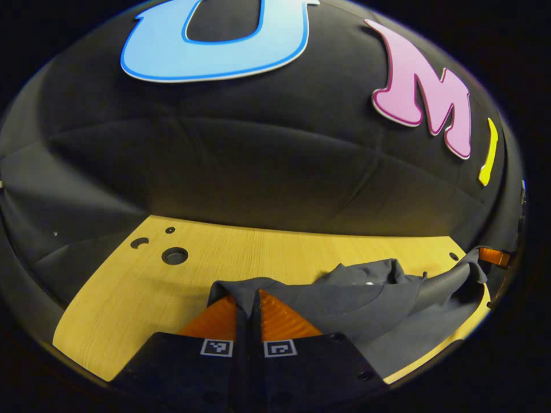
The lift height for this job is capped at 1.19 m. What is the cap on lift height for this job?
1.19 m

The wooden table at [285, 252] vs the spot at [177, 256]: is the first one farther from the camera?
yes

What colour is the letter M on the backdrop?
The letter M is pink.

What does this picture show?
A gripper is at a piece of dark fabric lying on a wood-topped table in front of a black backdrop with big cut-out letters.

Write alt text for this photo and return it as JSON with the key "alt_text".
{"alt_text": "Wide-angle view from a gripper holding crumpled dark grey fabric over a light wooden table, with large letters on a black backdrop behind"}

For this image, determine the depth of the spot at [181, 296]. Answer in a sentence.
Seen from the camera, the spot at [181, 296] lies at a depth of 23.1 centimeters.

